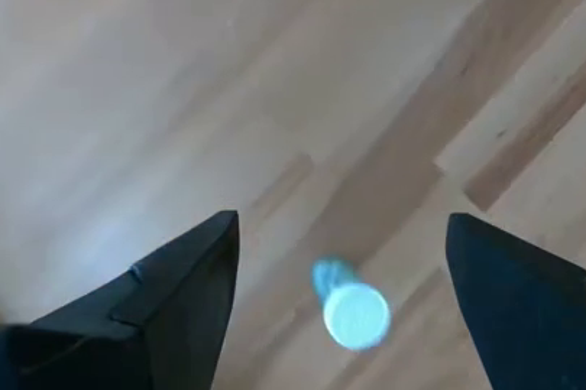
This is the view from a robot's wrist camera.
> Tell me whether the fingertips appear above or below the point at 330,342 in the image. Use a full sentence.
The fingertips appear above the point at 330,342 in the image.
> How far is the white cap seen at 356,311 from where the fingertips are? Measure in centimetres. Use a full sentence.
Right now, the white cap seen at 356,311 is 9.7 centimetres from the gripper tips.
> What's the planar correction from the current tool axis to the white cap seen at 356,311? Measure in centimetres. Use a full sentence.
To center the white cap seen at 356,311 on the tool axis, the gripper moves 0.9 centimetres to the right and 7.2 centimetres down.
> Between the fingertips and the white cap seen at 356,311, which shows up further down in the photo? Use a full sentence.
The white cap seen at 356,311 is further down in the photo.
